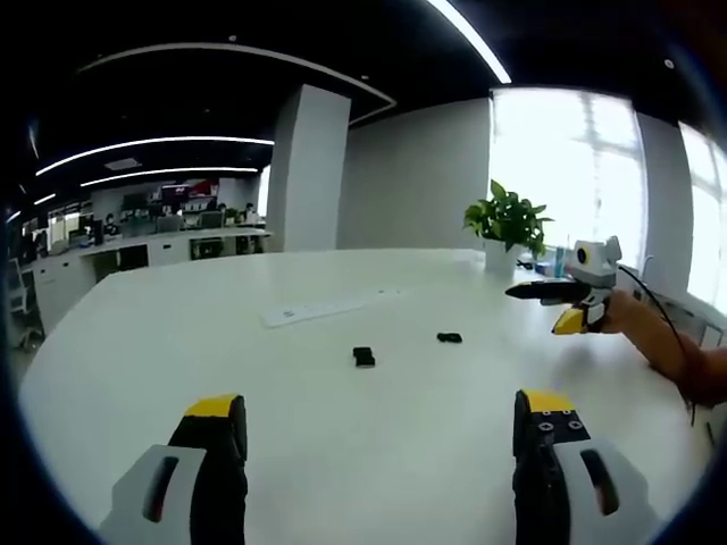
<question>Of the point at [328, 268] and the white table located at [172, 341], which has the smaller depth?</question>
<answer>the white table located at [172, 341]</answer>
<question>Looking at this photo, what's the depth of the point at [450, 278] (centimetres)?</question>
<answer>62.2 cm</answer>
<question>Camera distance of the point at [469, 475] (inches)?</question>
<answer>4.1 in</answer>
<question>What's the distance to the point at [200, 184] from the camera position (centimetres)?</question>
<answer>419.1 cm</answer>
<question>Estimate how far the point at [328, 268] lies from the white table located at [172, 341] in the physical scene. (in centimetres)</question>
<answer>44.6 cm</answer>
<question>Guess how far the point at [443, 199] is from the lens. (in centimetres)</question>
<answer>250.2 cm</answer>
